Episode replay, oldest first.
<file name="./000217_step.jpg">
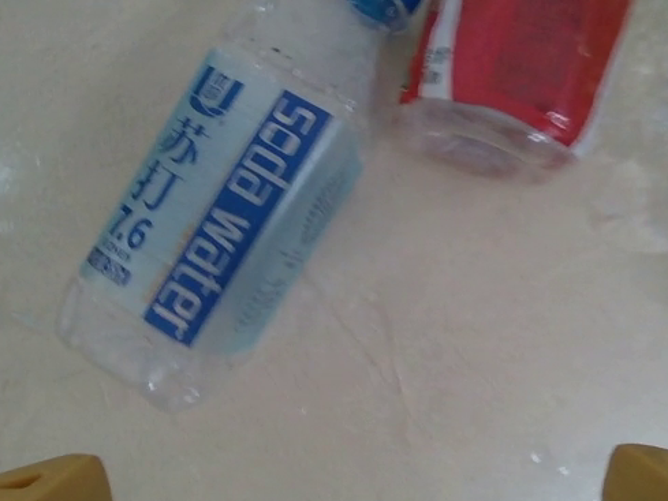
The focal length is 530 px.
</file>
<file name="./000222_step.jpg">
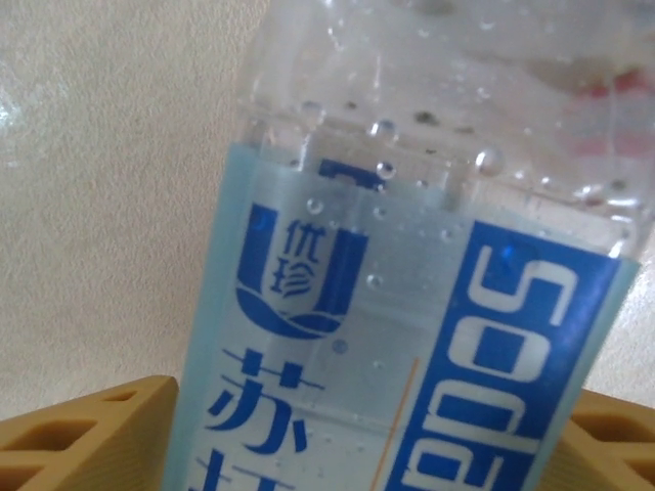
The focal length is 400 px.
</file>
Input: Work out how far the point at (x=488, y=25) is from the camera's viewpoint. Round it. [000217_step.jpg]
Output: The point at (x=488, y=25) sits about 0.14 m away.
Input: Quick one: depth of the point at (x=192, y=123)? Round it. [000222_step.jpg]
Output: It's about 0.09 m away.
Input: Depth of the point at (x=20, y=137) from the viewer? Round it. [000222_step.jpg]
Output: Roughly 0.09 m.
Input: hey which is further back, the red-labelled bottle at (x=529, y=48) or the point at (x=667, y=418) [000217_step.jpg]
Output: The point at (x=667, y=418) is more distant.
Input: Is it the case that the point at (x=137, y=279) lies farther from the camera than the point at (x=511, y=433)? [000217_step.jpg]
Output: No.
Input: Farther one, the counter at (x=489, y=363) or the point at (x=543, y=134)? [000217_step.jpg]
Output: The counter at (x=489, y=363) is the farther one.
